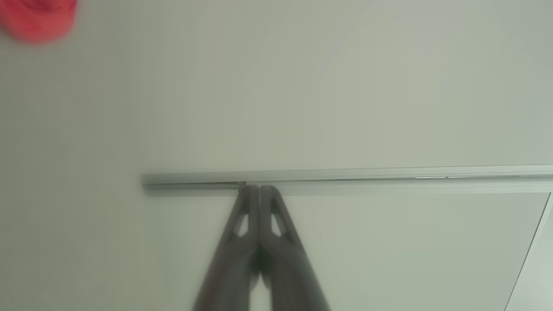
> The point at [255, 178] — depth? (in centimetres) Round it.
72 centimeters
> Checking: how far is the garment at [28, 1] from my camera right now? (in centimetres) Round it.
18 centimeters
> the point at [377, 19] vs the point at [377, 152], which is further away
the point at [377, 152]
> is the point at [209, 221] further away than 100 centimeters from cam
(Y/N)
N
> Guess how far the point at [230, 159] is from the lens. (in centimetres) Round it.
71 centimeters
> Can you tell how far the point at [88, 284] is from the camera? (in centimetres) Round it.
25 centimeters
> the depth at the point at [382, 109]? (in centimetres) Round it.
68 centimeters
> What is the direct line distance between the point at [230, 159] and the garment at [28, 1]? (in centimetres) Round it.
54 centimeters
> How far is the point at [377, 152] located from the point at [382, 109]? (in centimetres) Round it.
10 centimeters
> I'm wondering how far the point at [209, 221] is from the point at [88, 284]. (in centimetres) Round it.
52 centimeters
